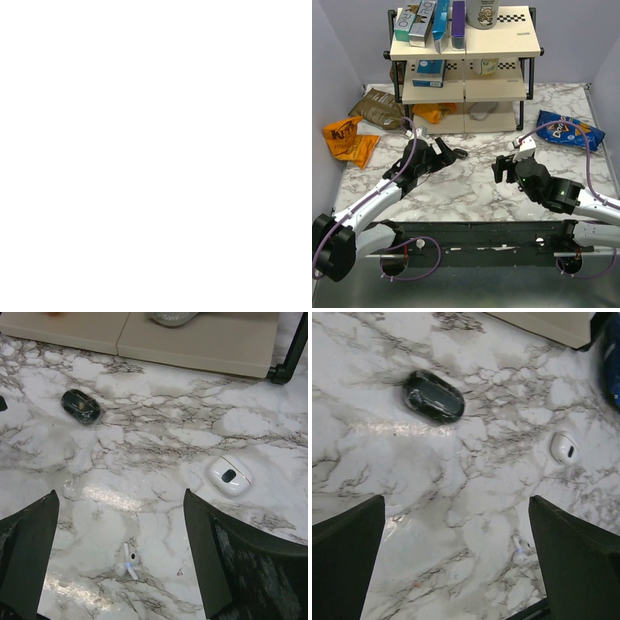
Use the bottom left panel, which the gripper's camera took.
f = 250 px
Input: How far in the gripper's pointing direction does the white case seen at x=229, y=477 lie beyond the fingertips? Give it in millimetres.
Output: About 112 mm.
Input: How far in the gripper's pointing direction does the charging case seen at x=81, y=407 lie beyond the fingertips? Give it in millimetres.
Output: About 228 mm.
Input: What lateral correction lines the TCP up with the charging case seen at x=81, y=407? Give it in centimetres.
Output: 6.5 cm left, more or less.
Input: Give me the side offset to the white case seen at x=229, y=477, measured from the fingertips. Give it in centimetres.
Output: For the white case seen at x=229, y=477: 13.1 cm right.
